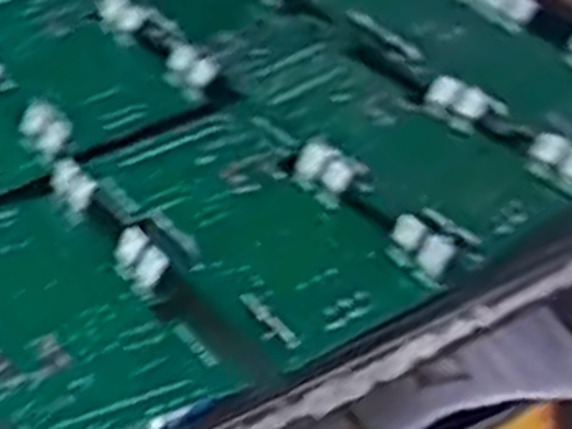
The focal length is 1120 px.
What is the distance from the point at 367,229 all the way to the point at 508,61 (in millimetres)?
427

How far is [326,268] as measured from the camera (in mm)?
699

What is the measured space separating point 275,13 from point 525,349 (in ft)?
1.244

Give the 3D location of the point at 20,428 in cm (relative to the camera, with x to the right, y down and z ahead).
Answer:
(-13.4, 10.8, 55.6)

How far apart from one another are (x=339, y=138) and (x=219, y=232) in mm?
189

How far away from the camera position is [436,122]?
0.877 m

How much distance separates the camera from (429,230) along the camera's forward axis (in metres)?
0.707

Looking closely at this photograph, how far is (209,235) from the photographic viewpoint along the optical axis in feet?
2.327

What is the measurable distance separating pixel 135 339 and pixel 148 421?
7.2 centimetres

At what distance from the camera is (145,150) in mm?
797

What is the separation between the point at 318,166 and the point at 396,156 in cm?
12.9

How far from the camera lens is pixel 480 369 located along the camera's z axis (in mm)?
959

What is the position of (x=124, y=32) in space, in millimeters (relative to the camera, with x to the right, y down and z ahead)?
(-135, -152, 927)

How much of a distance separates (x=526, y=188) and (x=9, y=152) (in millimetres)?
381

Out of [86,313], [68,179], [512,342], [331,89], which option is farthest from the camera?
[512,342]

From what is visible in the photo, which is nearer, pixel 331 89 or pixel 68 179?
pixel 68 179

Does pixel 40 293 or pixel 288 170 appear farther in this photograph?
pixel 288 170

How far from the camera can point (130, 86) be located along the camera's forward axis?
86.9 centimetres

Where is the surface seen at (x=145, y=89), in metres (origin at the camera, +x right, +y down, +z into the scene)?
(-0.110, -0.097, 0.868)

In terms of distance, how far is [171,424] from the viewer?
586 mm

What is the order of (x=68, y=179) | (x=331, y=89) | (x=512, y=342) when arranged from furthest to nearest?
(x=512, y=342)
(x=331, y=89)
(x=68, y=179)

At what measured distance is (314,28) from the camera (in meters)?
1.014

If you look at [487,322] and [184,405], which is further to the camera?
[487,322]
